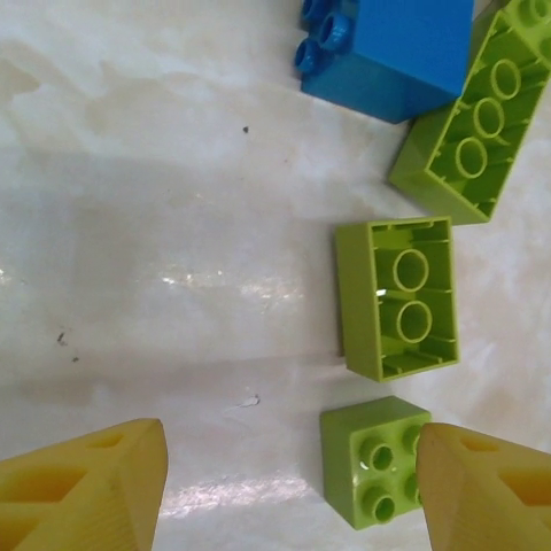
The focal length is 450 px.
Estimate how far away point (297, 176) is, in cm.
14.6
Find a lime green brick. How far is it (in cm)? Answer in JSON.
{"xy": [371, 436], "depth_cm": 13.8}
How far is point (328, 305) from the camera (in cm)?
15.2
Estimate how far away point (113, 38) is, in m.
0.122
